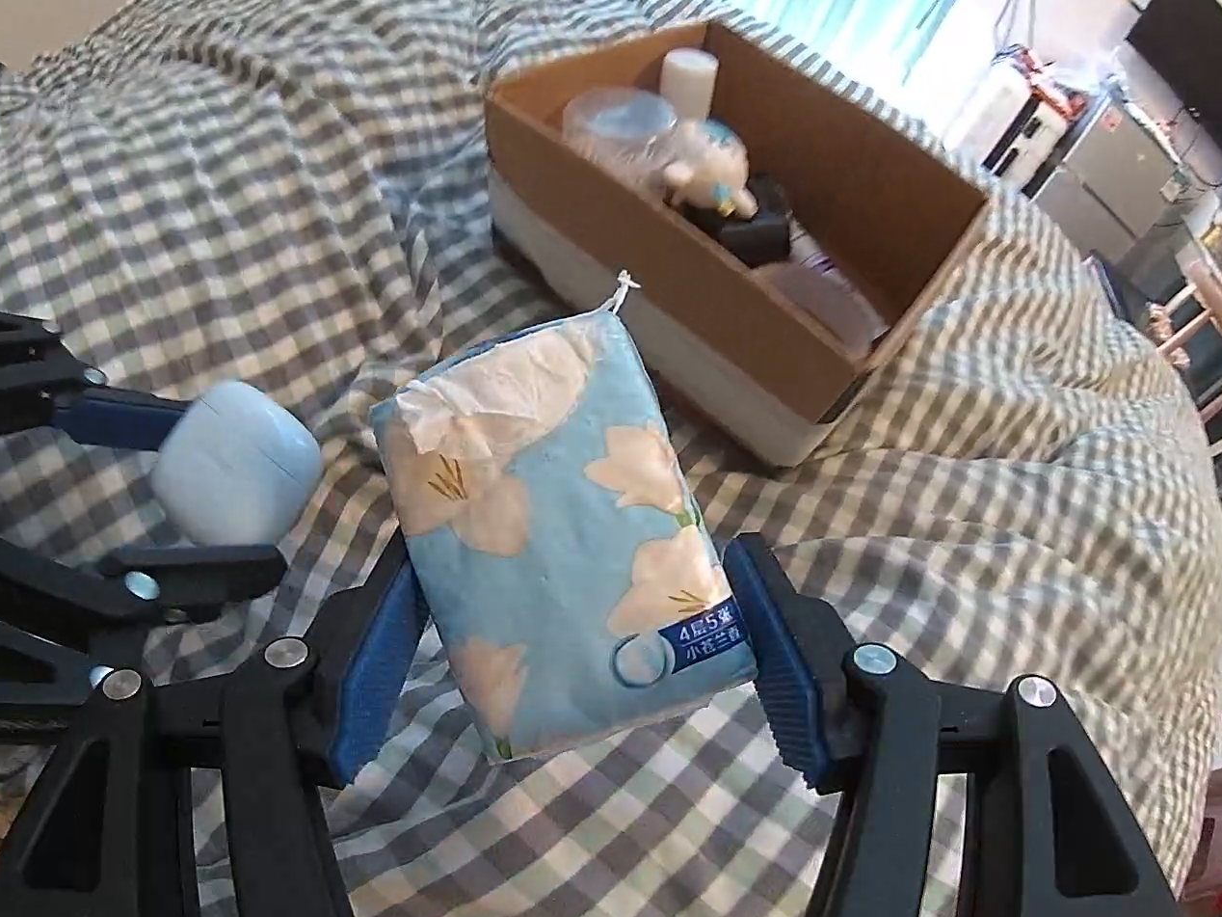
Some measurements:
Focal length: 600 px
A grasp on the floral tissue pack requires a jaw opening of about 49 millimetres.
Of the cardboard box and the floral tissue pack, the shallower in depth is the floral tissue pack.
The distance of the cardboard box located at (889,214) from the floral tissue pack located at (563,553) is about 337 millimetres.
